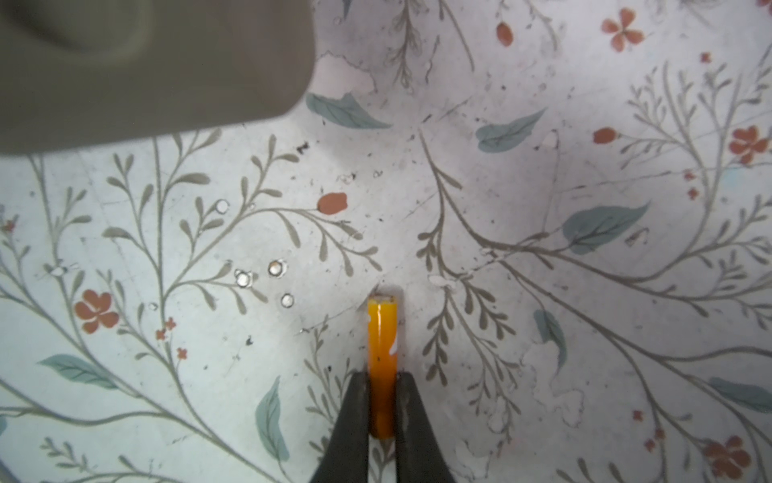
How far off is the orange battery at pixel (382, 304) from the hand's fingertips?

1.1 in

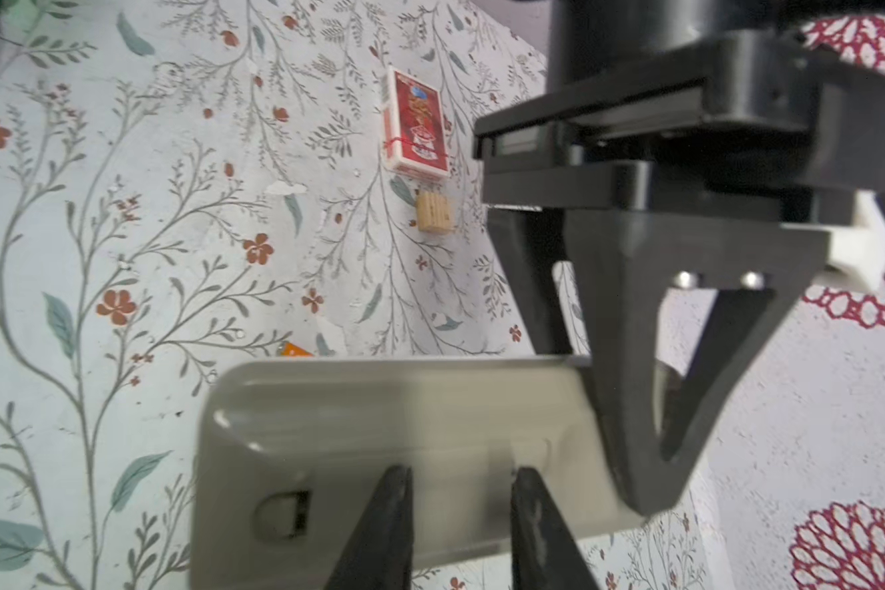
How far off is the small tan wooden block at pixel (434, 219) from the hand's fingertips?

12.0 in

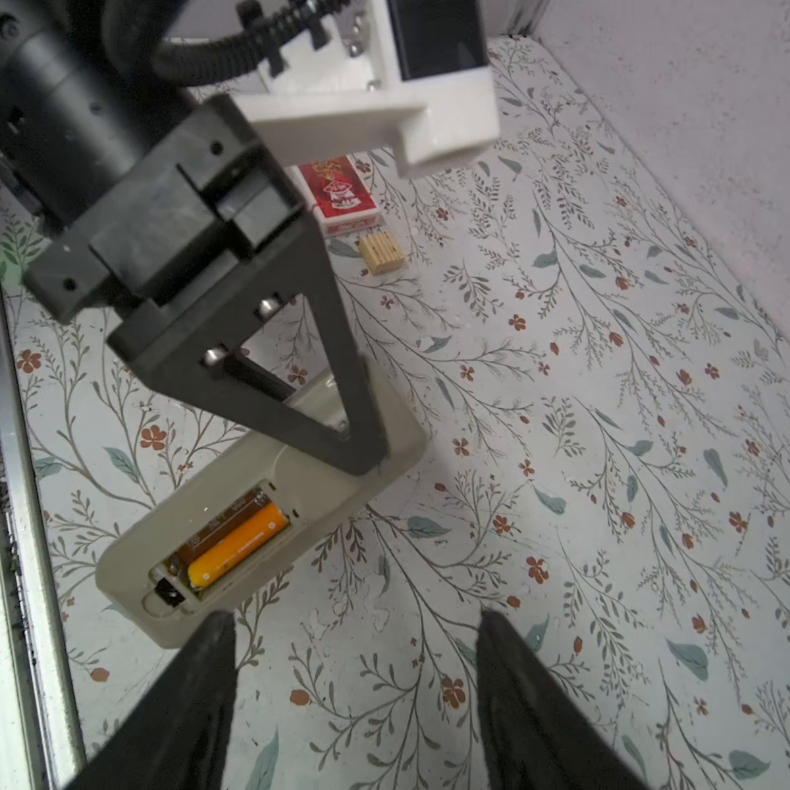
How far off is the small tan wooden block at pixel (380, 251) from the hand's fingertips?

12.8 in

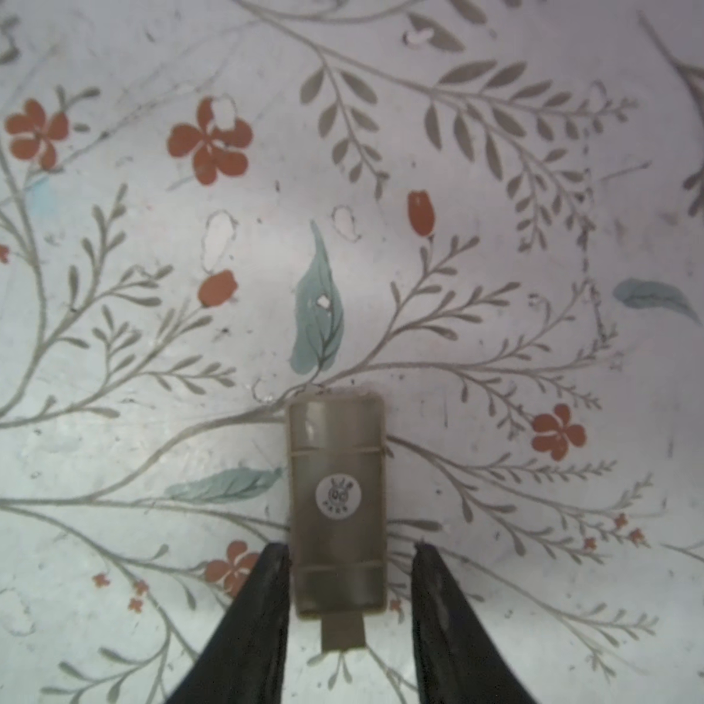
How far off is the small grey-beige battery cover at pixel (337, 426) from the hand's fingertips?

1.2 in

